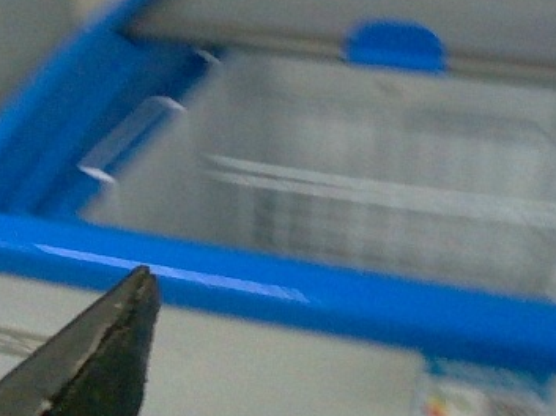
- From where this photo was taken, how far away is pixel column 314, row 363? Measure in cm.
= 34.5
- For this image, determine the depth of pixel column 457, row 137. Measure in cm.
= 80.7
- I need the actual distance from pixel column 457, row 137 to pixel column 314, row 363, not the on-screen one. Measure in cm.
= 53.9
- How far from pixel column 281, row 188 is pixel column 352, row 196? Measure in cm.
= 7.6
- Which is farther from the spot the photo was taken from, pixel column 317, row 137 or pixel column 136, row 191?
= pixel column 317, row 137
- how far away is pixel column 281, row 188 from the camera in this shot
Measure in cm.
= 67.6
- What distance separates pixel column 352, row 196 from the camera? Measure in cm.
= 67.2
